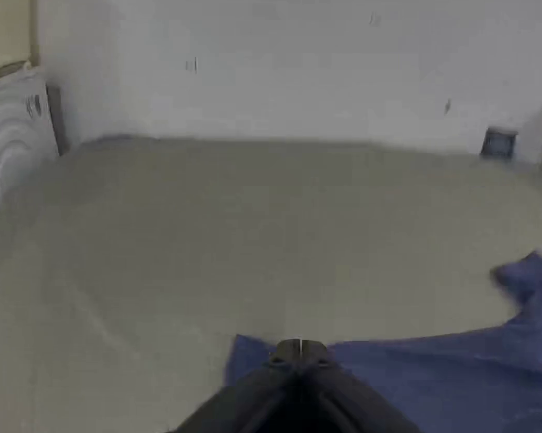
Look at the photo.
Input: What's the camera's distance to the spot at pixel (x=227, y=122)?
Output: approximately 105.2 centimeters
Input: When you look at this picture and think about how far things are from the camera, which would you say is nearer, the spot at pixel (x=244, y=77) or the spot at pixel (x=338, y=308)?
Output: the spot at pixel (x=338, y=308)
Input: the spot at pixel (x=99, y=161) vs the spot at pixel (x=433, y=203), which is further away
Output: the spot at pixel (x=99, y=161)
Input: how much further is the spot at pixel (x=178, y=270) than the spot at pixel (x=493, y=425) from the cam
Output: approximately 21.7 centimeters
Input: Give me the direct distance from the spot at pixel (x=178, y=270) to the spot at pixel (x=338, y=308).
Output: approximately 22.8 centimeters
